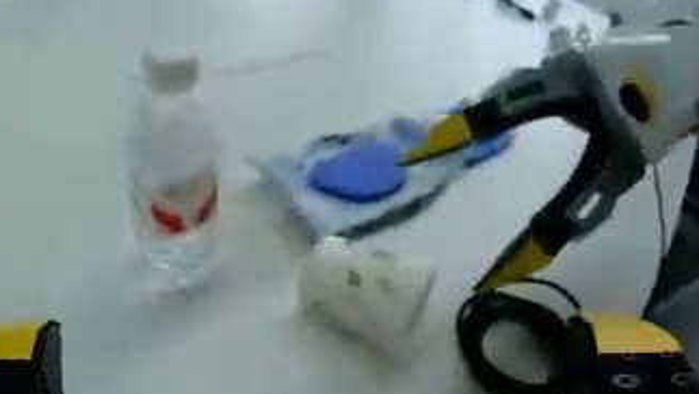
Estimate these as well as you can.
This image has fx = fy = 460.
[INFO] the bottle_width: 2 inches.
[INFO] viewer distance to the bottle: 10 inches.
